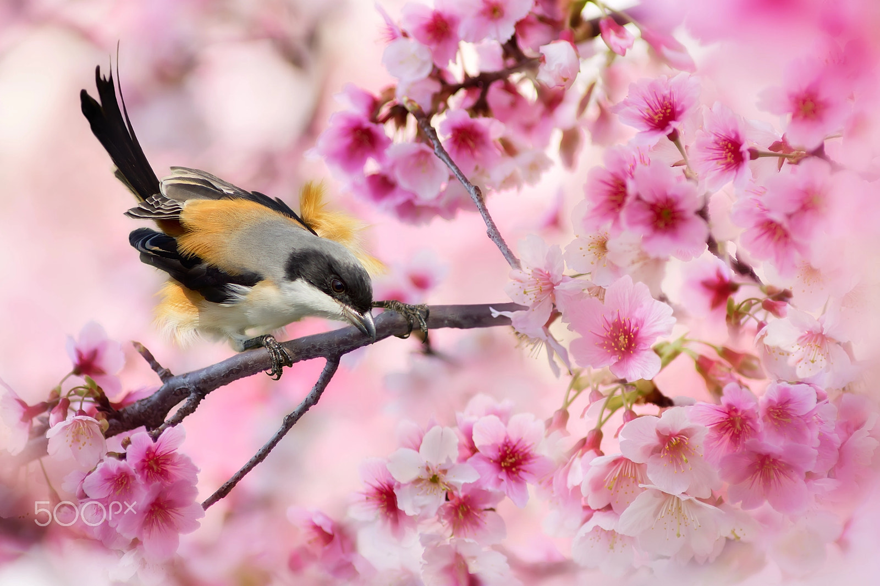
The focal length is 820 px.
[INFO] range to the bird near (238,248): 409 millimetres
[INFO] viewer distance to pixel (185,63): 416 millimetres
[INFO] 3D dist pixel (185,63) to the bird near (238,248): 99 millimetres
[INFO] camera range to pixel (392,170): 399 millimetres
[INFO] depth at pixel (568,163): 424 millimetres
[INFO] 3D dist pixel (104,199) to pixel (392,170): 145 millimetres
